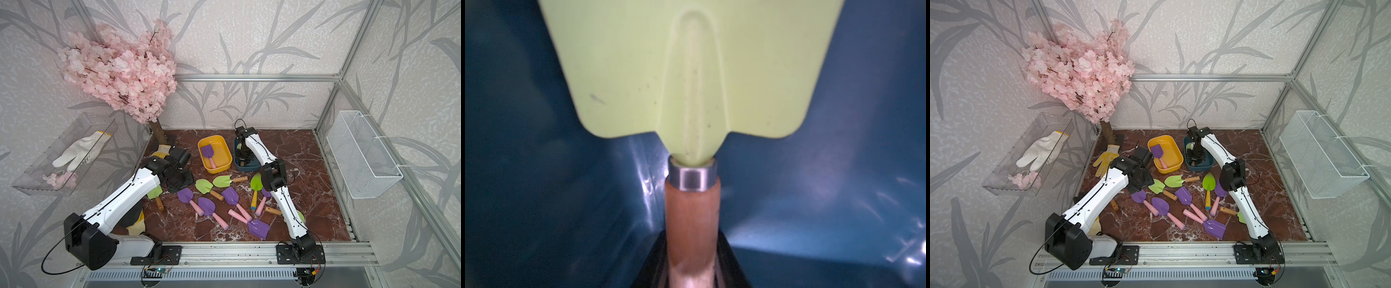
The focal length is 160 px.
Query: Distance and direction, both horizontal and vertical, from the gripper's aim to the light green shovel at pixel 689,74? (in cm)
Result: 0.1 cm to the left / 8.4 cm up
